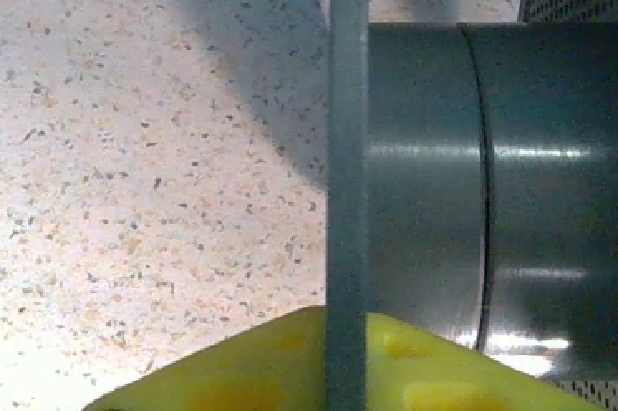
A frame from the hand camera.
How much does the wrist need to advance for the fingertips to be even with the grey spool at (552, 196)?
The grey spool at (552, 196): 0.04m.

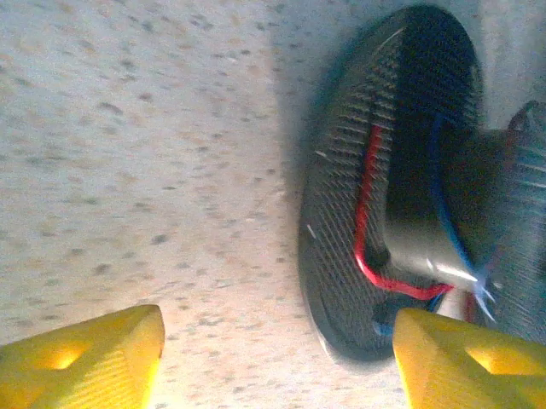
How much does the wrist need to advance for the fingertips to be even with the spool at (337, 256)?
The spool at (337, 256): 0.06m.

